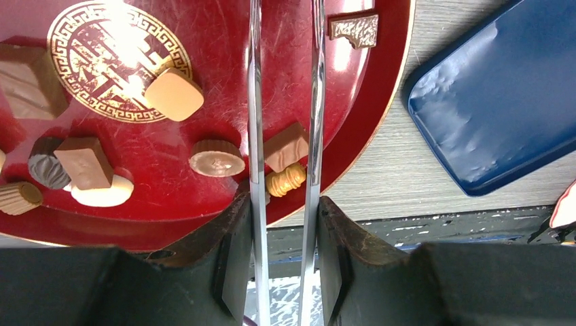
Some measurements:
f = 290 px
**Question:** If one arm comes in from the left edge of the photo and another from the right, which arm is nearer to the red plate at pixel column 117, row 41, left or right?
**Answer:** left

**Question:** Which half of the picture would contain the part of the red plate at pixel column 117, row 41, right or left, after a flip that keeps the left and right edges where they are?
**Answer:** left

